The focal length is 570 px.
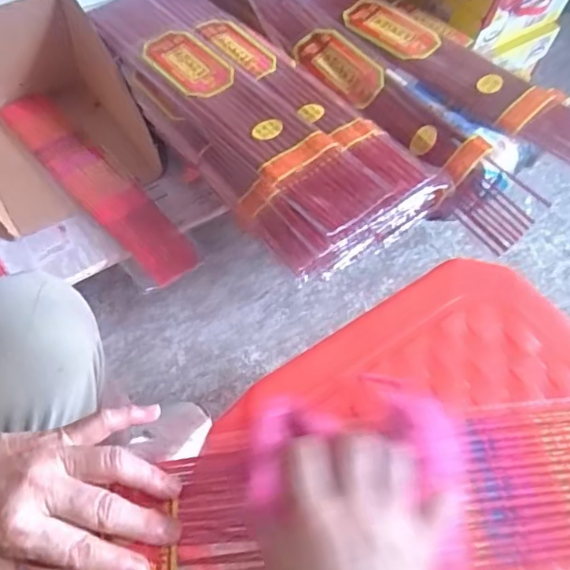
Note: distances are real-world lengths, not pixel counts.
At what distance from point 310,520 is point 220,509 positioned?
77mm

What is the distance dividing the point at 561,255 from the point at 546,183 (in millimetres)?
188

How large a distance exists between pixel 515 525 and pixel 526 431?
6.5cm

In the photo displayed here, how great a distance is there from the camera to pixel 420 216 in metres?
0.866

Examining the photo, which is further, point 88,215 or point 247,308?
point 247,308

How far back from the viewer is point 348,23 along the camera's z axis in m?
0.992

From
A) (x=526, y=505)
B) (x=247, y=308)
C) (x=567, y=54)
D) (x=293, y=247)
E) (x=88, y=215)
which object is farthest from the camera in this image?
(x=567, y=54)

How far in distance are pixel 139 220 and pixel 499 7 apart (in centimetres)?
78.5

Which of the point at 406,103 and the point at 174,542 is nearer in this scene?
the point at 174,542

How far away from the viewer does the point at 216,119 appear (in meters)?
0.825

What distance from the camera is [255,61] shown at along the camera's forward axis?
900mm

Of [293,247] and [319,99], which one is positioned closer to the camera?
[293,247]

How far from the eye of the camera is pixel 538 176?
1233 millimetres

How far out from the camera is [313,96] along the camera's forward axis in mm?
873

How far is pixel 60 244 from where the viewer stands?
82.2 centimetres

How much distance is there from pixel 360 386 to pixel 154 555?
0.176m

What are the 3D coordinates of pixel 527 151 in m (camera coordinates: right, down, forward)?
(0.369, -0.205, 0.887)

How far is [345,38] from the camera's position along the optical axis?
3.184 feet

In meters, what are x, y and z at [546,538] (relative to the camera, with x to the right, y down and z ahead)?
(0.163, 0.158, 0.384)

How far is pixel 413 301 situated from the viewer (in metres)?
0.472

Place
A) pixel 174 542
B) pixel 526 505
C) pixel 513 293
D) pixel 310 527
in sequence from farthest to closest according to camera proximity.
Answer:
pixel 513 293, pixel 526 505, pixel 174 542, pixel 310 527

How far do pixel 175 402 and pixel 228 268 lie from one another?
26.0 cm

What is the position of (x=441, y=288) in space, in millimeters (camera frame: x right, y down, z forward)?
(127, 2, 479)
